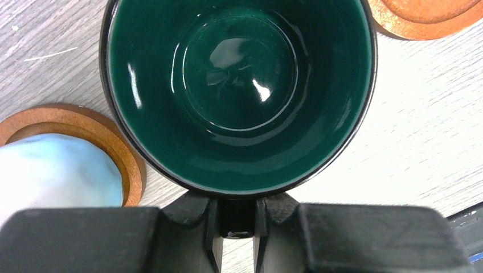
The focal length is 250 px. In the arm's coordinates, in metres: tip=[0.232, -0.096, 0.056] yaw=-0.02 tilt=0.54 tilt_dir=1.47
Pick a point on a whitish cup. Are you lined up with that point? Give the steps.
Whitish cup: pixel (51, 173)
Going straight down, the gripper lands at: (237, 167)
Offset right in the image ≈ -0.098 m
Offset up in the image ≈ 0.005 m (measured parallel to the ground, though from here the point appears below the landing spot)
Image right, in the arm's axes = (cos(yaw), sin(yaw)) = (cos(-0.02), sin(-0.02)) = (1.000, -0.020)
Image up, in the arm's axes = (-sin(yaw), cos(yaw)) = (0.020, 1.000)
Move = offset right * image right + offset up * image up = -0.098 * (1.000, -0.020) + 0.005 * (0.020, 1.000) = (-0.098, 0.007) m
New position = tip + move = (0.232, -0.096) + (-0.098, 0.007) = (0.134, -0.089) m
Length of the move = sqrt((-0.098)^2 + 0.007^2) = 0.098 m
Lined up (within 0.02 m)? 0.098 >= 0.02, so no
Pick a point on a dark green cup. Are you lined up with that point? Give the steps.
Dark green cup: pixel (239, 85)
Going straight down, the gripper lands at: (237, 167)
Offset right in the image ≈ 0.002 m
Offset up in the image ≈ 0.047 m
Image right, in the arm's axes = (cos(yaw), sin(yaw)) = (cos(-0.02), sin(-0.02)) = (1.000, -0.020)
Image up, in the arm's axes = (-sin(yaw), cos(yaw)) = (0.020, 1.000)
Move = offset right * image right + offset up * image up = 0.002 * (1.000, -0.020) + 0.047 * (0.020, 1.000) = (0.003, 0.047) m
New position = tip + move = (0.232, -0.096) + (0.003, 0.047) = (0.235, -0.049) m
Length of the move = sqrt(0.003^2 + 0.047^2) = 0.047 m
Lined up (within 0.02 m)? 0.047 >= 0.02, so no
